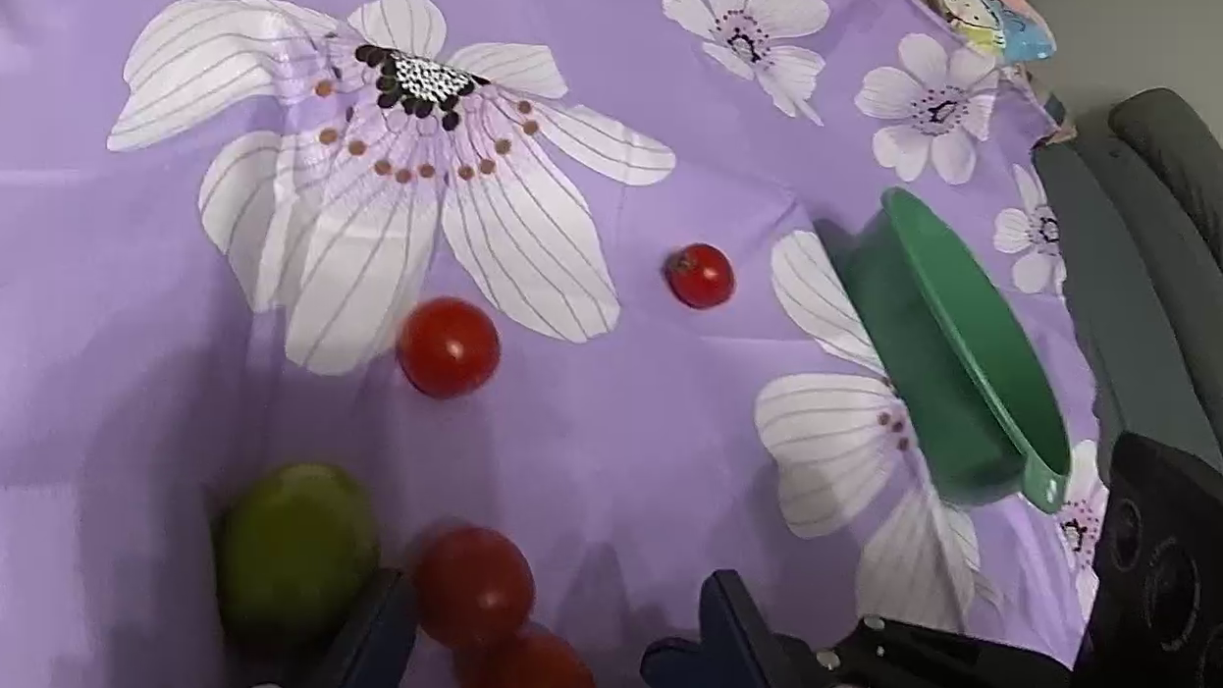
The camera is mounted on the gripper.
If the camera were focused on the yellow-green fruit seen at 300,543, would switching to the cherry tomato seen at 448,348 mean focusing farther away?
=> yes
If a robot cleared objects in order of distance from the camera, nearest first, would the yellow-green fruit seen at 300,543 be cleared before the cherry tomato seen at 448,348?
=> yes
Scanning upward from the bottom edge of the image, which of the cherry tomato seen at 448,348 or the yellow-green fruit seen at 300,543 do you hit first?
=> the yellow-green fruit
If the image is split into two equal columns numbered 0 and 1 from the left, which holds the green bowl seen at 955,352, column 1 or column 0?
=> column 1
